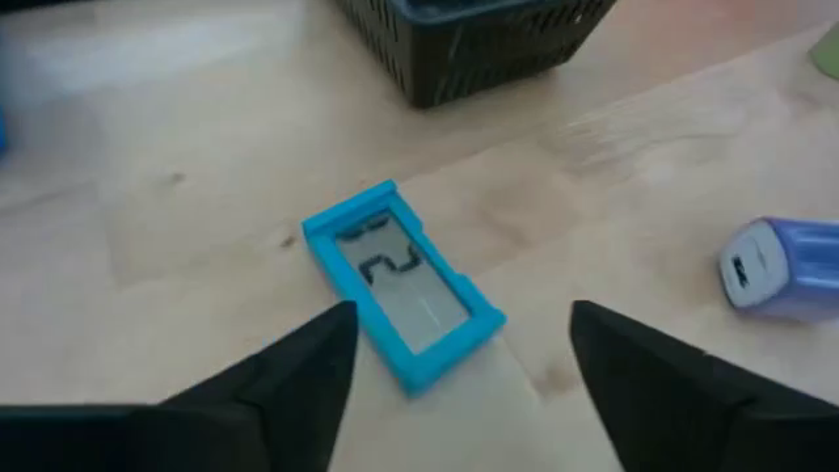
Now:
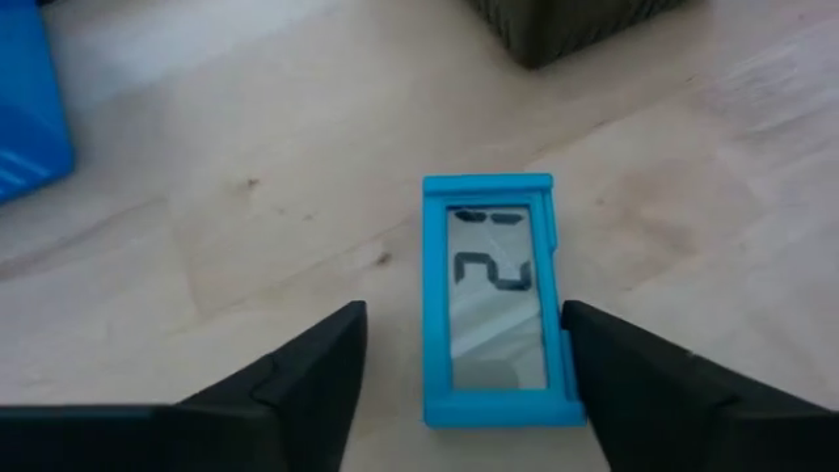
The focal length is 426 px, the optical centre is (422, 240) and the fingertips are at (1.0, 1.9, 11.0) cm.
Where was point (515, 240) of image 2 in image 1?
[393, 235]
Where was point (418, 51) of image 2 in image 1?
[333, 89]
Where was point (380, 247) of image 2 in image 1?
[286, 231]
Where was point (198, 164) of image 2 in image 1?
[127, 160]
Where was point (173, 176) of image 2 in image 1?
[102, 168]
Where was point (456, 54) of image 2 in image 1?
[363, 94]
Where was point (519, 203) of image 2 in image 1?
[382, 209]
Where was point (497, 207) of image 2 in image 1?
[368, 219]
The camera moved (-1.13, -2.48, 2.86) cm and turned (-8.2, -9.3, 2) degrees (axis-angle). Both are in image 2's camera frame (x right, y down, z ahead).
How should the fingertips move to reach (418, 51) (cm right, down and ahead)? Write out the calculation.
In image 1: (333, 89)
Lens distortion: small
With the camera's turn undone = (333, 89) rotated by (8.2, 9.3, -2) degrees = (394, 23)
Shift in y = 23 - 51 = -28 px
Pixels from centre = 23 - 240 = -217 px
Depth = (focal length * move down - pixels from centre * move ahead) / shift = (426 * (-2.48) - (-217) * 2.86) / (-28) = (-1056.48 - (-620.62)) / (-28) = -435.86 / (-28) = 15.6 cm
Right of the camera = (x - centre x) * depth / focal length = (418 - 422) * 15.6 / 426 = -0.1 cm
Down from the camera = (y - centre y) * depth / focal length = (51 - 240) * 15.6 / 426 = -6.9 cm
From the fingertips = (right, down, depth) - fingertips = (-0.1, -6.9, 15.6) - (1.0, 1.9, 11.0) = (-1.1, -8.8, 4.6) cm
If I closed now, would that point be between the fingertips? no
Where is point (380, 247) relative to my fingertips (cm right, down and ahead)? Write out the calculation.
In image 1: (286, 231)
Lens distortion: small
With the camera's turn undone = (286, 231) rotated by (8.2, 9.3, -2) degrees = (357, 174)
Shift in y = 174 - 247 = -73 px
Pixels from centre = 174 - 240 = -66 px
Depth = (focal length * move down - pixels from centre * move ahead) / shift = (426 * (-2.48) - (-66) * 2.86) / (-73) = (-1056.48 - (-188.76)) / (-73) = -867.72 / (-73) = 11.9 cm
Right of the camera = (x - centre x) * depth / focal length = (380 - 422) * 11.9 / 426 = -1.2 cm
Down from the camera = (y - centre y) * depth / focal length = (247 - 240) * 11.9 / 426 = 0.2 cm
From the fingertips = (right, down, depth) - fingertips = (-1.2, 0.2, 11.9) - (1.0, 1.9, 11.0) = (-2.2, -1.7, 0.9) cm
If I closed now, would that point be between the fingertips? maybe
